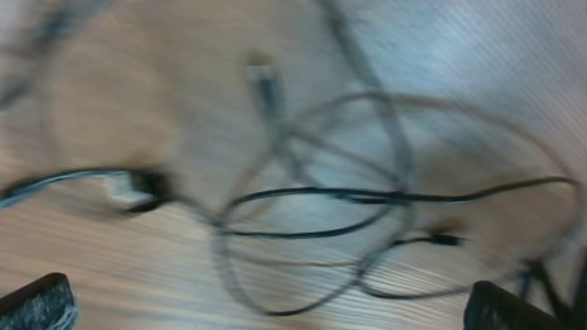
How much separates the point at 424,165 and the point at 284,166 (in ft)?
0.286

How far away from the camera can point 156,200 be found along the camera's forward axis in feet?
0.728

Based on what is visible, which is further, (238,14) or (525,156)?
(525,156)

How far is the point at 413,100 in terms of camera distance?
208mm

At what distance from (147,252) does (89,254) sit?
1.34 inches

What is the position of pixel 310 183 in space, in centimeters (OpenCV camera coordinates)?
(1.0, 1.1, 23.9)

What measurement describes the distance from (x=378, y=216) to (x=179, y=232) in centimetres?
13.1

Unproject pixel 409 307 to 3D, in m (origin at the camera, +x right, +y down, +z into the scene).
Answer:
(0.114, 0.141, 0.414)

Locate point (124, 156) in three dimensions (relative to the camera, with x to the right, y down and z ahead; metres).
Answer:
(-0.082, -0.004, 0.194)

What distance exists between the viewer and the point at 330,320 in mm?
397

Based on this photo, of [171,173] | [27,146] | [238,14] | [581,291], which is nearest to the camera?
[238,14]

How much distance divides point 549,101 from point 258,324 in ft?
0.936

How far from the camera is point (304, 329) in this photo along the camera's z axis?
15.74 inches

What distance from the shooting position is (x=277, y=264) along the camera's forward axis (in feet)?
0.983

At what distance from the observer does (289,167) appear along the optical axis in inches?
8.83

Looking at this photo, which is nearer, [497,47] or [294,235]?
[497,47]

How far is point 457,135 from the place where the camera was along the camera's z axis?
23.5cm

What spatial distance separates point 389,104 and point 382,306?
0.256m

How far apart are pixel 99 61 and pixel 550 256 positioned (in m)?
0.412

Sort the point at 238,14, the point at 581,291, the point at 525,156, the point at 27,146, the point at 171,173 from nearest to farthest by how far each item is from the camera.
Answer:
the point at 238,14 → the point at 27,146 → the point at 171,173 → the point at 525,156 → the point at 581,291

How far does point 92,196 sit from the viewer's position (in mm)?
209

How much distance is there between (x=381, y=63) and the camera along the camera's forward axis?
7.32 inches

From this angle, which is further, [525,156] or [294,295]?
[294,295]
